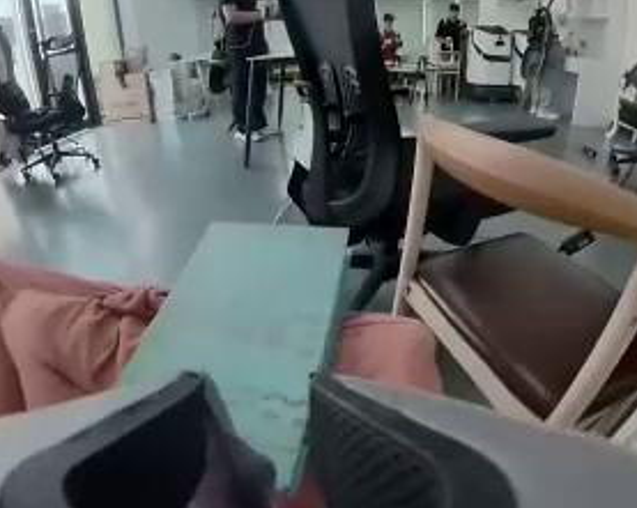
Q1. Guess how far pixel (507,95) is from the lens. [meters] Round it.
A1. The depth is 4.5m.

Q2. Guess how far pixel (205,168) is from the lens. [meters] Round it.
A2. The depth is 2.4m.

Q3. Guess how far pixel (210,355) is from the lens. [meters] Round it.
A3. The depth is 0.3m.

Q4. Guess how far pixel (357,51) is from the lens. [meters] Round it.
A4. The depth is 0.6m.

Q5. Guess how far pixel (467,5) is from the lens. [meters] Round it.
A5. The depth is 5.0m.

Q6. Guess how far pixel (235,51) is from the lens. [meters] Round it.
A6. The depth is 2.4m.

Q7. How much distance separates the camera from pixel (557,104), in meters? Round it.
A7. It's 3.6m away.

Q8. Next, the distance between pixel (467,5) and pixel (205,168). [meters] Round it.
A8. Around 5.8m, point to point.

